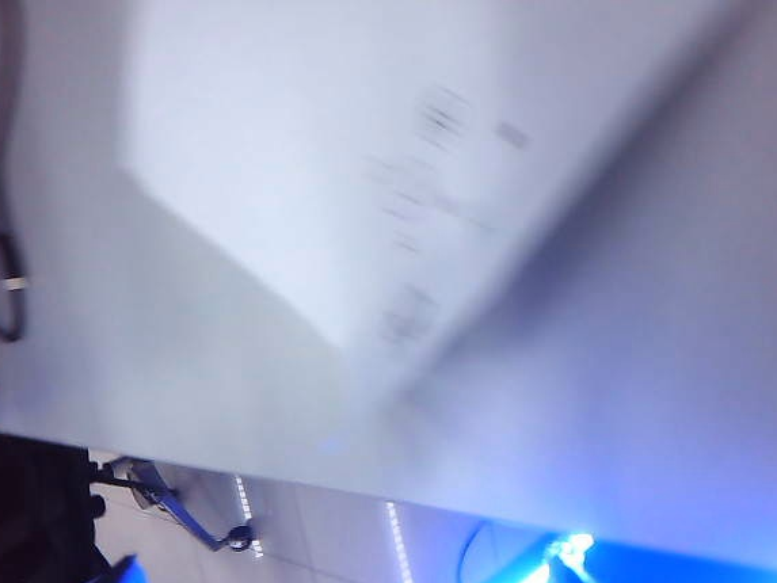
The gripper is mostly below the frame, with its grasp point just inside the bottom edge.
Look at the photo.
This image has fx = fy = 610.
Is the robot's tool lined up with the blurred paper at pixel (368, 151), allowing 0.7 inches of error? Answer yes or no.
no
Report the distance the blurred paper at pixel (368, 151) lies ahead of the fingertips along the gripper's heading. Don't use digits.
five inches
